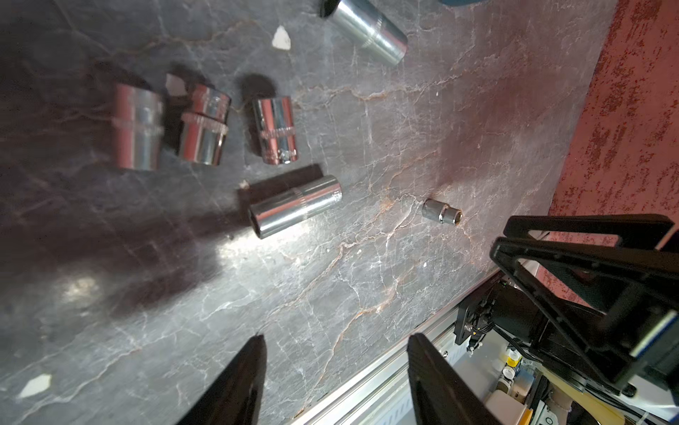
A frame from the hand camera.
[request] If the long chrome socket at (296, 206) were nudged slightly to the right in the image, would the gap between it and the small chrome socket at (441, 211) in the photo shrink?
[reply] yes
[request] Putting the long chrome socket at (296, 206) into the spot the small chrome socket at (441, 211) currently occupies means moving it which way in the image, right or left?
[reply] right
